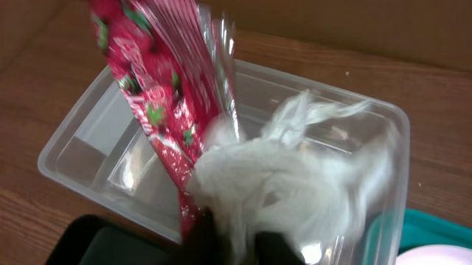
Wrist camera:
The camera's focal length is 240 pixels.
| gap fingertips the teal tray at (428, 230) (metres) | 0.284 |
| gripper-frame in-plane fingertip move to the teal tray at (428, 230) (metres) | right: 0.215, then down: 0.142 |
